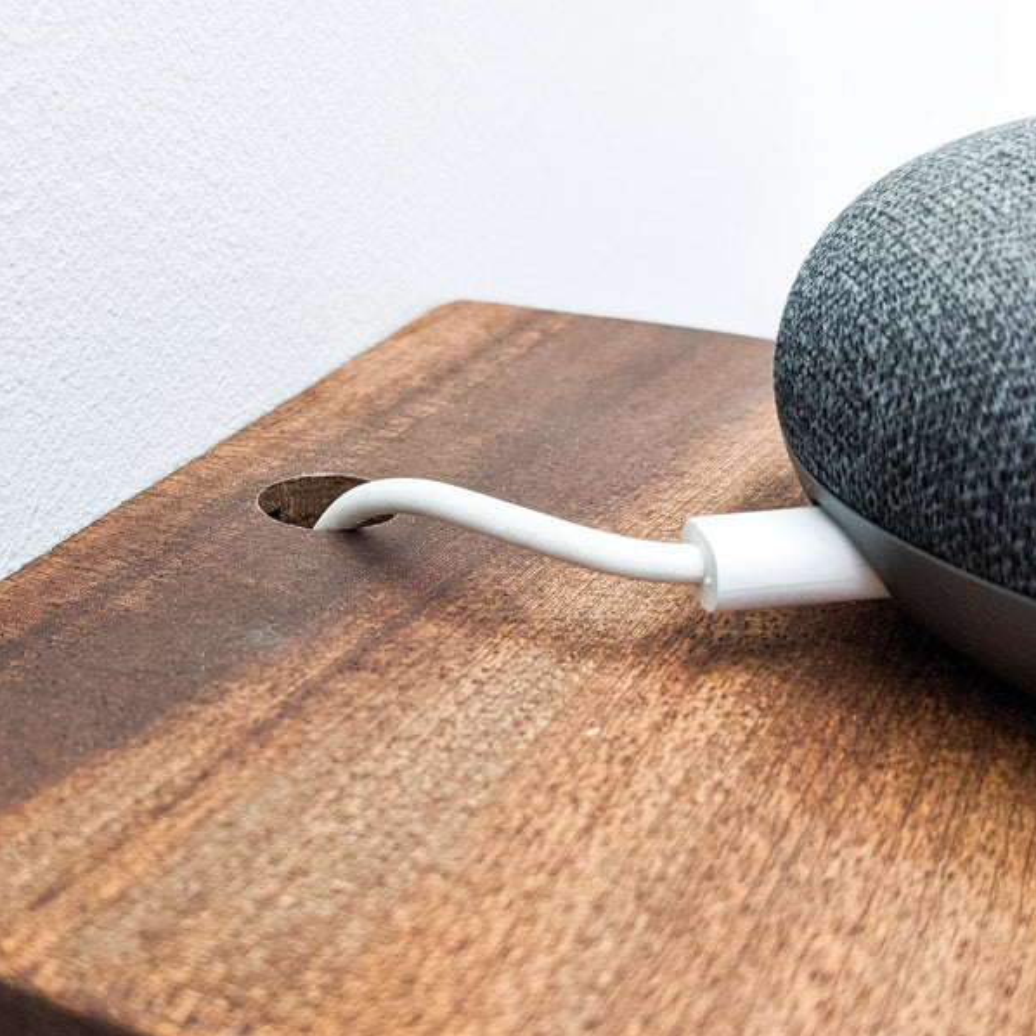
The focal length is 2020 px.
Can you see whether the drilled hole in wood seen at <307, 498> or the white power cable seen at <693, 560> is farther from the camera?

Farther: the drilled hole in wood

Before I go further, how long is the drilled hole in wood seen at <307, 498>? No need to be exact.

My estimate is 14mm.

